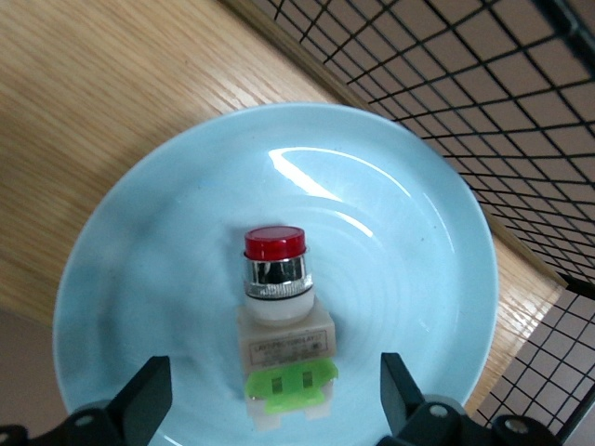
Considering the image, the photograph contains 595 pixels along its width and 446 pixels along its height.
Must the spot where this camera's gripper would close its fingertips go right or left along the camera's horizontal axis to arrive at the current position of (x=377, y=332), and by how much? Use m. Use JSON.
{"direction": "right", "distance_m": 0.049}

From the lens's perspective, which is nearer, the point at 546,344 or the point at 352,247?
the point at 352,247

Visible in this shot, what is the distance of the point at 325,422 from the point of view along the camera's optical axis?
17.9 cm

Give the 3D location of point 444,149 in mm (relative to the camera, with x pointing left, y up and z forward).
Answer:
(-61, 33, 151)

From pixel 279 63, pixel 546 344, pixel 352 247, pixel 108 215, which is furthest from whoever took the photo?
pixel 546 344

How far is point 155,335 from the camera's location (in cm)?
15.1

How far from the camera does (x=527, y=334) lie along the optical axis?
8.32 inches

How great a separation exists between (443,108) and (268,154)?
67 mm

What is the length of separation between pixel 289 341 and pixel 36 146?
11.7 cm

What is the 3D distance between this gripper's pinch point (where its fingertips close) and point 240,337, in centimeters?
4.0

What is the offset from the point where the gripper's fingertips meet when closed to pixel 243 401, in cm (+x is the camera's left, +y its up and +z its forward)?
(1.6, -1.9, 0.2)

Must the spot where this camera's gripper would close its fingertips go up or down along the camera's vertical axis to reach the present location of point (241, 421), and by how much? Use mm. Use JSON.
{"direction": "down", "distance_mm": 29}

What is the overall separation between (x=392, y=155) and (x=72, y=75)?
0.125 m

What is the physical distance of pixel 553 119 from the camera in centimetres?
9.5

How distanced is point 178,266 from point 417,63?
115 millimetres

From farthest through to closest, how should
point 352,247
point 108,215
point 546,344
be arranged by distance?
point 546,344 > point 352,247 > point 108,215

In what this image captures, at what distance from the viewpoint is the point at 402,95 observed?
134mm

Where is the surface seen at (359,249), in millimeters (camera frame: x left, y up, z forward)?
(-27, -10, 166)

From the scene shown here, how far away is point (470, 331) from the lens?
0.178 m

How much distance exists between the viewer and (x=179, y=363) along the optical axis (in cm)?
15.6

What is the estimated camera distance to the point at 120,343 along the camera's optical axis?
0.477 ft

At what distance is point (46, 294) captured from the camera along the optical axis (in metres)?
0.140

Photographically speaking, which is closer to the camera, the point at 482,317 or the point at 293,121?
the point at 293,121

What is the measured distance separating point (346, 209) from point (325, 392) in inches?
3.03

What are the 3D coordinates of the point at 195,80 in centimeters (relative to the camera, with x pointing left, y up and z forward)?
(4.0, 5.7, 13.8)

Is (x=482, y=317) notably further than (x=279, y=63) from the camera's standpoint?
Yes
